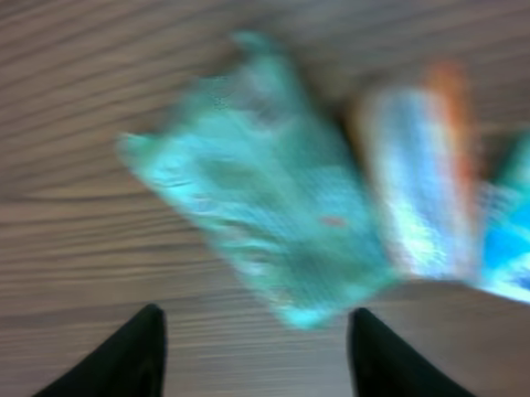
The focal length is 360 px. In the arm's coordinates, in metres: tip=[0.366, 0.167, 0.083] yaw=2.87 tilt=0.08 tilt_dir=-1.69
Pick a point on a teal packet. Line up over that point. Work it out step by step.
Teal packet: at (245, 163)
Spot straight below the gripper: (268, 227)
Offset right in the image ≈ -0.010 m
Offset up in the image ≈ 0.027 m
Image right, in the arm's axes = (cos(yaw), sin(yaw)) = (cos(2.87), sin(2.87)) = (-0.963, 0.268)
Image up, in the arm's axes = (-sin(yaw), cos(yaw)) = (-0.268, -0.963)
Move = offset right × image right + offset up × image up = -0.010 × (-0.963, 0.268) + 0.027 × (-0.268, -0.963) = (0.002, -0.029) m
Goal = tip + move = (0.366, 0.167) + (0.002, -0.029) = (0.368, 0.138) m
Length of the move = √(0.002² + (-0.029)²) = 0.029 m
Lined up before the move (within 0.02 m)? 0.029 ≥ 0.02, so no
